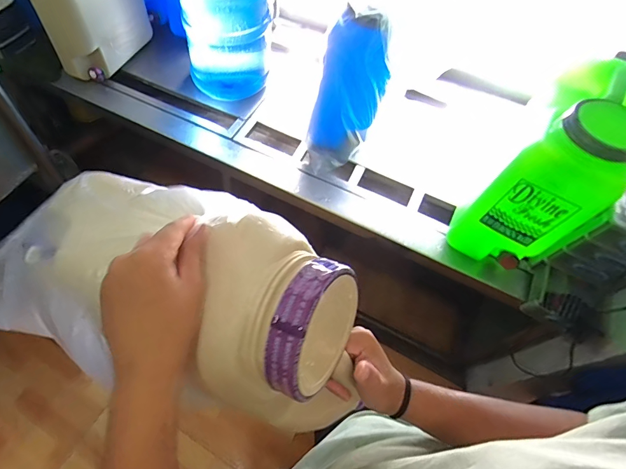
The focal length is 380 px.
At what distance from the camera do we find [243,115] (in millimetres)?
1196

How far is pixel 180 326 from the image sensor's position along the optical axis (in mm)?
273

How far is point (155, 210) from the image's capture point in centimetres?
39.0

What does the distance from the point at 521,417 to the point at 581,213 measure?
0.50m

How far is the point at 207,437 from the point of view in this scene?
137.0 cm

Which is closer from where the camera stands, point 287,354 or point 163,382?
point 163,382

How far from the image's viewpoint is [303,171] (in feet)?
3.64

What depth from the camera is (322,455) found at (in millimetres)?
576

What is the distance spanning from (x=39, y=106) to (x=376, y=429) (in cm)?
184.6

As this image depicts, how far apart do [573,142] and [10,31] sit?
174.1 cm

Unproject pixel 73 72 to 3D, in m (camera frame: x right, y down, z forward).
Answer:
(-0.802, -0.540, 1.137)

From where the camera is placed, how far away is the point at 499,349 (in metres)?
1.35

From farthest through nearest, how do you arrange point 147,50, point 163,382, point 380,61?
point 147,50, point 380,61, point 163,382

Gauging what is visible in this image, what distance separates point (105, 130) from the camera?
2007mm

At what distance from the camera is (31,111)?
4.971ft

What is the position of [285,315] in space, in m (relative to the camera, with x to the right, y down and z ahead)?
(-0.024, 0.061, 0.292)

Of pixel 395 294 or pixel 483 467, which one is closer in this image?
pixel 483 467

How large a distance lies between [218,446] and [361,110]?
1.24 metres

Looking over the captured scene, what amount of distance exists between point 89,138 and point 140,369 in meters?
2.21

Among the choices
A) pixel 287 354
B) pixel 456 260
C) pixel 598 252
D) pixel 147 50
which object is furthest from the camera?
pixel 147 50

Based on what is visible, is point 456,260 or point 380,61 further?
point 456,260

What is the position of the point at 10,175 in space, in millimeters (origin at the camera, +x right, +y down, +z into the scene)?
(-1011, -195, 1131)

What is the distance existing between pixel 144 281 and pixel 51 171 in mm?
1287
